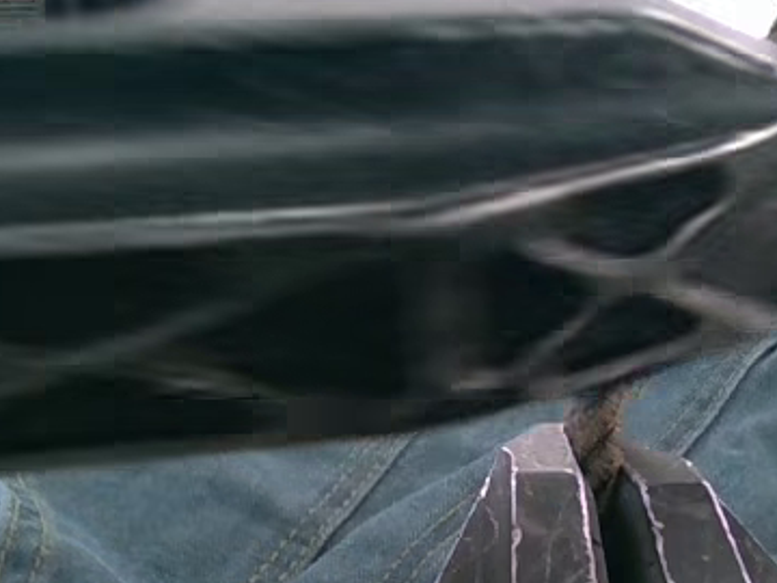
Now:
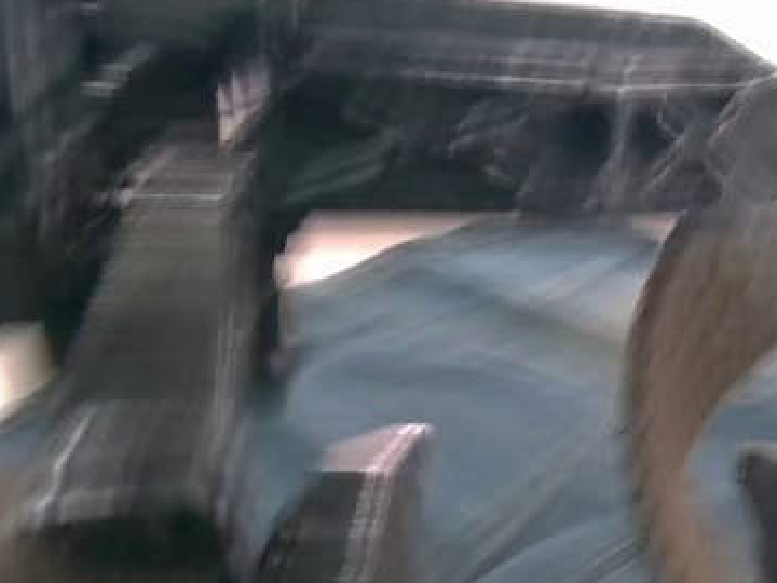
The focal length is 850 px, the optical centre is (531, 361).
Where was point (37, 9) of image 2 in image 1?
out of view
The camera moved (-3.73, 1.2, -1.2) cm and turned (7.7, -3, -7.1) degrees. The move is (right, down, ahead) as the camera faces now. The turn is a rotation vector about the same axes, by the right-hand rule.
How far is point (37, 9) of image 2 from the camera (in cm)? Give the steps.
Same point in image 1: out of view, so can't triangulate
Depth by eye: about 8.5 cm
